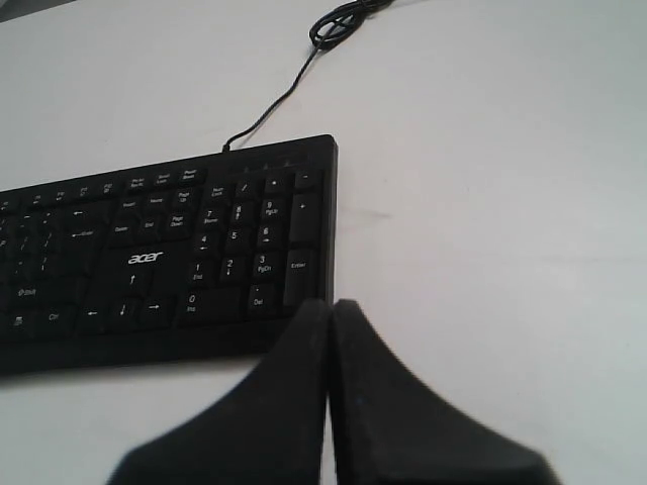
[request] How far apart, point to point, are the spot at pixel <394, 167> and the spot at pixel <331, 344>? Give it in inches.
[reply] 9.2 in
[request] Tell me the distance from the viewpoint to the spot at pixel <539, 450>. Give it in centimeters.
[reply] 20.0 cm
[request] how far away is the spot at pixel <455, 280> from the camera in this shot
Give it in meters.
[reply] 0.257 m
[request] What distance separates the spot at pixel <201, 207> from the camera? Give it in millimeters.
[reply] 310 mm
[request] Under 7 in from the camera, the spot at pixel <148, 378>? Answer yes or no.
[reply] no
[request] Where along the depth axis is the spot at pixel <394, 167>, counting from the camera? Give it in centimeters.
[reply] 31.9 cm
